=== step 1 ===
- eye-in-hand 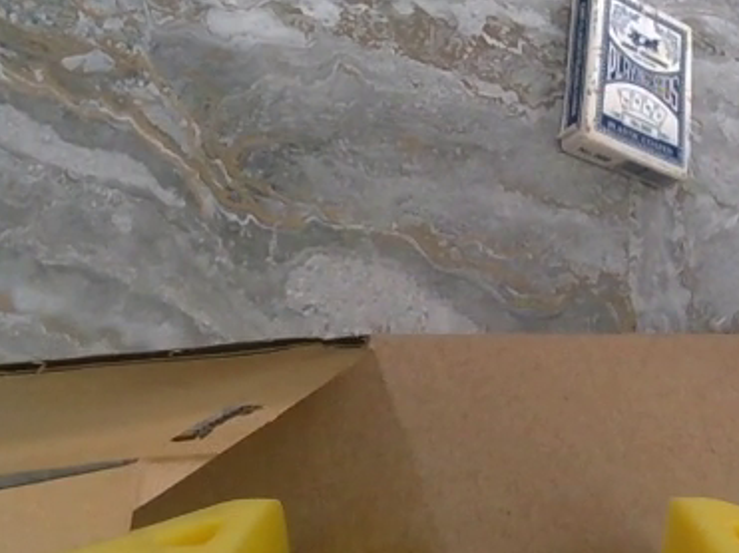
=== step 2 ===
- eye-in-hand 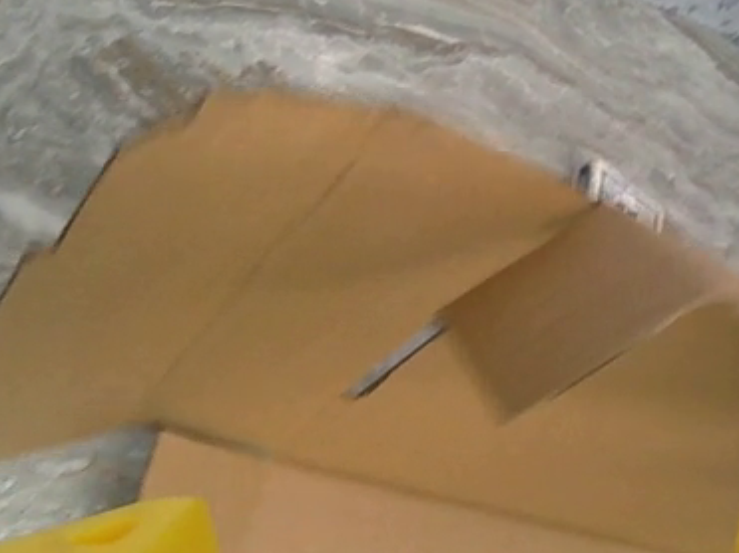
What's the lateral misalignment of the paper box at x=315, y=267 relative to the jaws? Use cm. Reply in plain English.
Roughly 3.8 cm to the left for the paper box at x=315, y=267.
